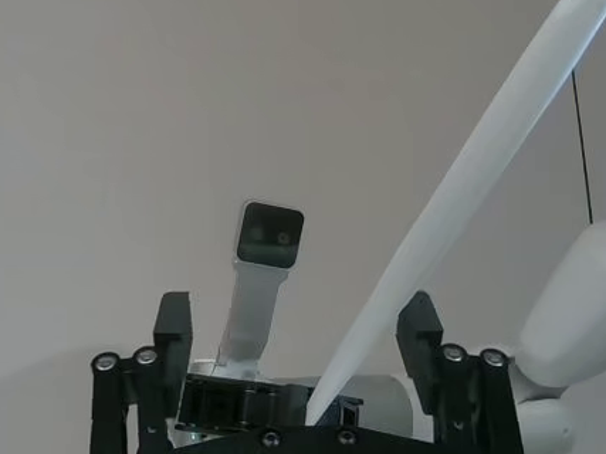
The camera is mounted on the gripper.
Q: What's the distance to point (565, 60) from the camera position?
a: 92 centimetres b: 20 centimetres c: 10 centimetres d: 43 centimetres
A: c
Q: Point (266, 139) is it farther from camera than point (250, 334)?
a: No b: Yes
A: b
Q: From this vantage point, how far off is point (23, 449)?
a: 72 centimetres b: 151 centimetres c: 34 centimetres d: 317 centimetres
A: a
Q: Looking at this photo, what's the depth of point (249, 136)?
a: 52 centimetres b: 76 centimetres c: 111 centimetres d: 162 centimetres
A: b
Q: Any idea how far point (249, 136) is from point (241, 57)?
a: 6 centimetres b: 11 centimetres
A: b
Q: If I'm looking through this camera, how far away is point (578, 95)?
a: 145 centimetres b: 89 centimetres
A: b
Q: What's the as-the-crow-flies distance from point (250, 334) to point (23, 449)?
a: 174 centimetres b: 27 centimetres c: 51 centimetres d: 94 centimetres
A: c
